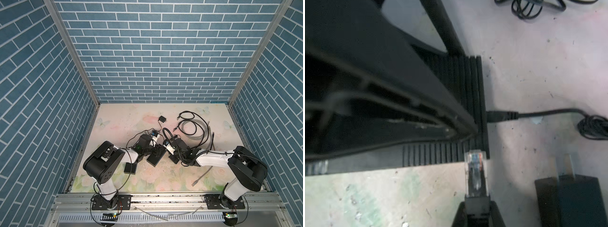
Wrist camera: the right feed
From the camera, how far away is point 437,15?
0.096 metres

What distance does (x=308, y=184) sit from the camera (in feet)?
0.382

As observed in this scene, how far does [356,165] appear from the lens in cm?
10.2

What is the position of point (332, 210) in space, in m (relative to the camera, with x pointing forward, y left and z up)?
(0.113, 0.079, -0.059)

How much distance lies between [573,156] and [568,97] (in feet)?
0.160

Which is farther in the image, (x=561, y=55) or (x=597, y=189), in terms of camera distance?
(x=561, y=55)

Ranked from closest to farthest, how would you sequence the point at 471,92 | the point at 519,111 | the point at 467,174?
the point at 467,174
the point at 471,92
the point at 519,111

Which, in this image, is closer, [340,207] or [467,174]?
[467,174]

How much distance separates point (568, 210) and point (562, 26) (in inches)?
6.12

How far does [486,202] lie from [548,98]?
0.101 metres

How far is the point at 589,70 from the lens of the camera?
0.140 meters

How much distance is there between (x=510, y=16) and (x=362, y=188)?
0.594ft

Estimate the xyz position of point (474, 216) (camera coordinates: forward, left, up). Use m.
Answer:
(0.078, -0.009, -0.048)

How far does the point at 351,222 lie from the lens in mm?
111

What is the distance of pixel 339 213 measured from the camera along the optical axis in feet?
0.368

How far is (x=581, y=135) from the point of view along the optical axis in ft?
0.410

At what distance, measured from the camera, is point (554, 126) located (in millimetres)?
127

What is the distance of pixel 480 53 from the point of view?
0.463 feet

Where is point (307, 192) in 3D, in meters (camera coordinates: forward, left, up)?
(0.115, 0.095, -0.048)

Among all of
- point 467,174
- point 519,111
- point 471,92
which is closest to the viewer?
point 467,174

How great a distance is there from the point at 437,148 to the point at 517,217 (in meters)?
0.077

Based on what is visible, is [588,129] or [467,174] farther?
[588,129]

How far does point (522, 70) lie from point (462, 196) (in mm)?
110
